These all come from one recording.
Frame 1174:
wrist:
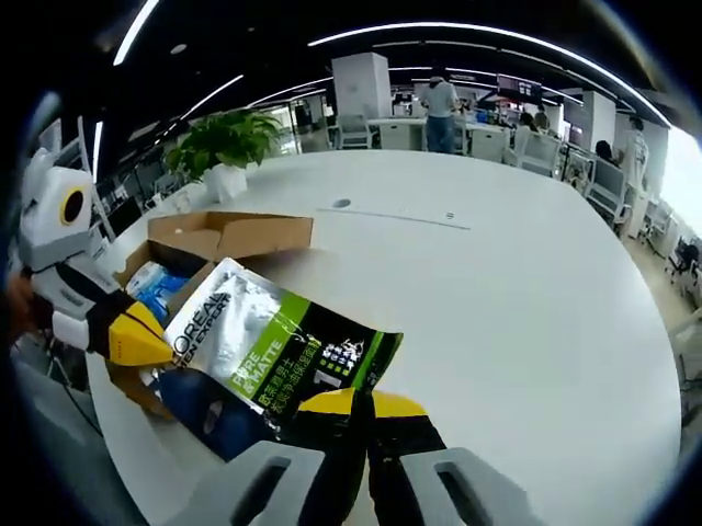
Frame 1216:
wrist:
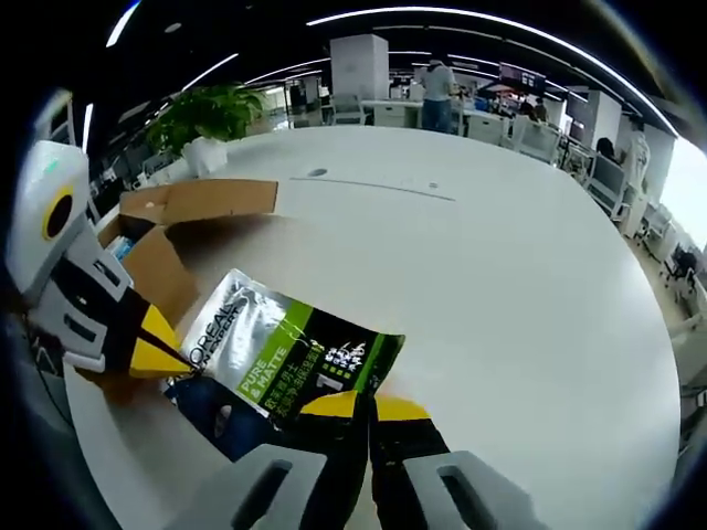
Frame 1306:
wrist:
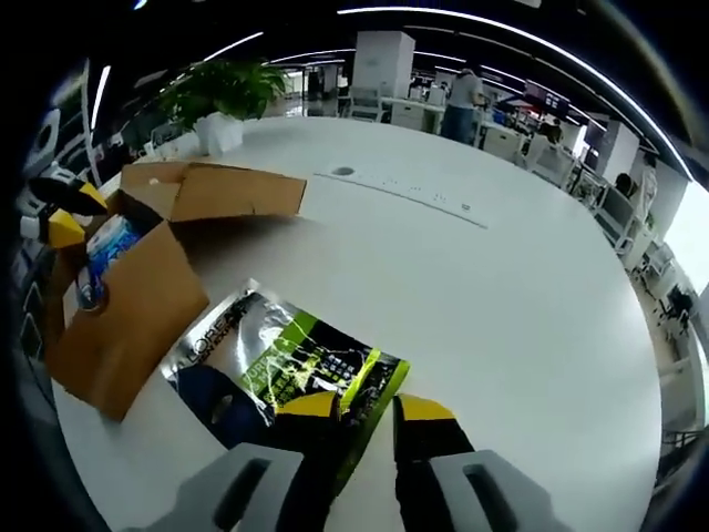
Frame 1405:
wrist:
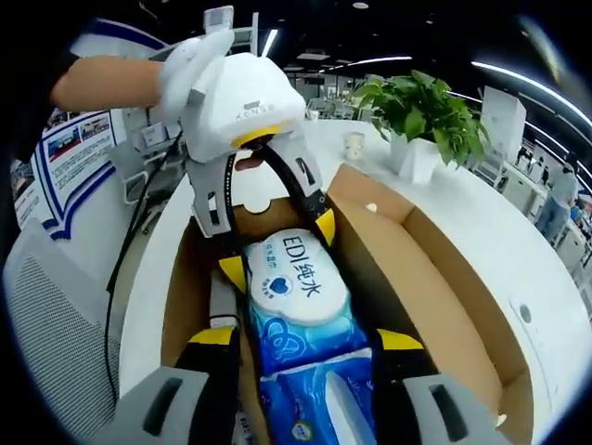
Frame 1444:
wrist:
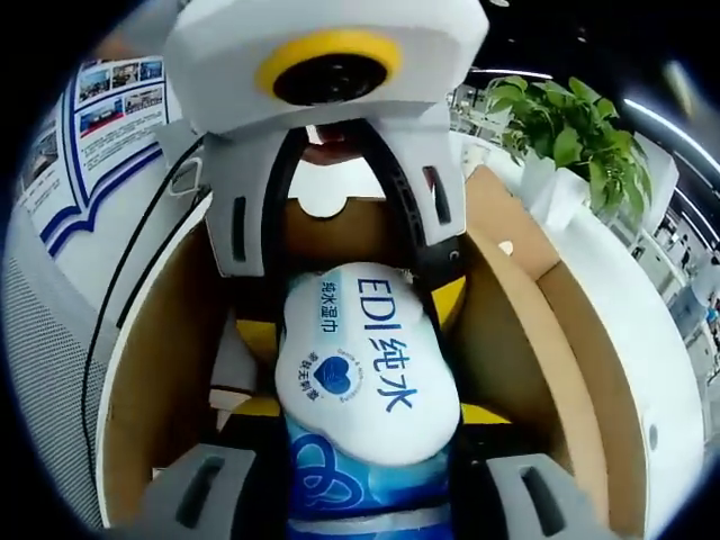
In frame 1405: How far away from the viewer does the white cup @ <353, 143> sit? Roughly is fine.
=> Depth: 55 cm.
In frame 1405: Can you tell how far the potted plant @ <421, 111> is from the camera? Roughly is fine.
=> The depth is 32 cm.
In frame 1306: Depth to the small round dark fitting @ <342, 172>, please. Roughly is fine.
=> I'd estimate 37 cm.
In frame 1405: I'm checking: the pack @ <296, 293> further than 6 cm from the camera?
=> Yes.
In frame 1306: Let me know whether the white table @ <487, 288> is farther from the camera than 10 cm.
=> Yes.
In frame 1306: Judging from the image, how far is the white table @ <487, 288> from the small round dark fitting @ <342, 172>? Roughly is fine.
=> It comes to 30 cm.
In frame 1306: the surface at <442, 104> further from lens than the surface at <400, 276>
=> Yes.
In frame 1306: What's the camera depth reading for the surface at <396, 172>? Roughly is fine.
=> 39 cm, roughly.
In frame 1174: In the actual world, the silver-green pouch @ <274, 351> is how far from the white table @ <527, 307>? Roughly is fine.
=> About 25 cm, straight-line.
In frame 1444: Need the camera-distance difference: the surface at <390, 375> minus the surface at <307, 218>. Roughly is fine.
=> Estimated -4 cm.
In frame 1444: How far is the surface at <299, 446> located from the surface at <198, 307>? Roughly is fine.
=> The distance is about 9 cm.
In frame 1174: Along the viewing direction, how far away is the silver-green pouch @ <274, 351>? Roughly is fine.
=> 14 cm, roughly.
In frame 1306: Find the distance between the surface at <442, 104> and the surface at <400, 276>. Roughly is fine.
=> Estimated: 532 cm.
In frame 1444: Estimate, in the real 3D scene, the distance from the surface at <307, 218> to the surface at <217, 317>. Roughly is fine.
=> Roughly 9 cm in a straight line.
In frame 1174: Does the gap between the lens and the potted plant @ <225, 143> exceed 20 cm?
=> Yes.
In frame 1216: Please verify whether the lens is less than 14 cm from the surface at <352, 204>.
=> No.
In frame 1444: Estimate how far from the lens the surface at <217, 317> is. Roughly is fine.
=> Estimated at 13 cm.
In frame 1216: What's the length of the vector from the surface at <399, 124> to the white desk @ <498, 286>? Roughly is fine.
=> Somewhere around 306 cm.
